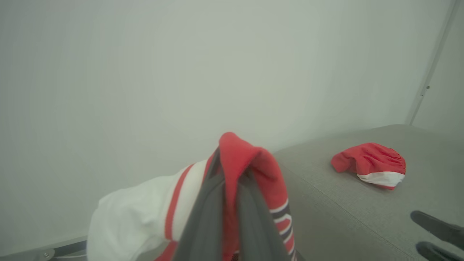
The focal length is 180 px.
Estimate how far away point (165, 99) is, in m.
0.567
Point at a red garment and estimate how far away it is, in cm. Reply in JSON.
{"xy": [373, 164], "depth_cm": 46.7}
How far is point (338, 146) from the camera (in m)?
0.702
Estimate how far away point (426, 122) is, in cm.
116.4
